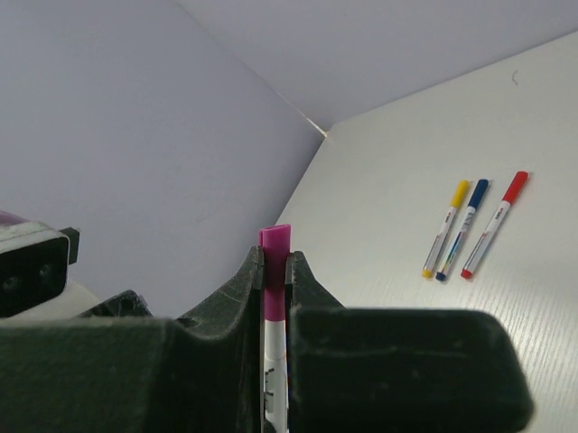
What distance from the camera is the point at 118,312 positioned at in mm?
197

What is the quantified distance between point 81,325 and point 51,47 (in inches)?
32.99

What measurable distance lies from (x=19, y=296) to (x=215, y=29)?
79.6 cm

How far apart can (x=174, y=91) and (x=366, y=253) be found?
560 millimetres

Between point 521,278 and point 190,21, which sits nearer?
point 521,278

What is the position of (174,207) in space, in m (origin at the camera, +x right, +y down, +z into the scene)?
(-0.267, -0.015, 0.781)

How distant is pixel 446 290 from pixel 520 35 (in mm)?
403

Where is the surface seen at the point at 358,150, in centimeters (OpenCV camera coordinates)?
(13.3, -13.4, 74.8)

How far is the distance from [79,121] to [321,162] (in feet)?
1.696

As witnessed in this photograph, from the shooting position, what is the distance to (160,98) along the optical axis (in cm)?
77.2

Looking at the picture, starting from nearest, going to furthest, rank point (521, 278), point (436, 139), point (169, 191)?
point (521, 278) → point (436, 139) → point (169, 191)

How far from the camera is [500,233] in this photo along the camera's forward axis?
0.389m

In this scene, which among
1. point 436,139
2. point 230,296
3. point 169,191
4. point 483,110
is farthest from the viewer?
point 169,191

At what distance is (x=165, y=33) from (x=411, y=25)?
0.526 m

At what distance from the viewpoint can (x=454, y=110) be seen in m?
0.580

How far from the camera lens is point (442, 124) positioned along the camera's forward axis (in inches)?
23.02

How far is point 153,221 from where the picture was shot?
0.756 meters

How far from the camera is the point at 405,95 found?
728 millimetres

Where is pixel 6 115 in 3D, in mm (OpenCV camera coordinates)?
(-517, -176, 629)

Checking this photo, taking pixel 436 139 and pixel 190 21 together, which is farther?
pixel 190 21

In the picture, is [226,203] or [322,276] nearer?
[322,276]

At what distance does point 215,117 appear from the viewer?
83.7 cm

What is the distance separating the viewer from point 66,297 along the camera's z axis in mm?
205
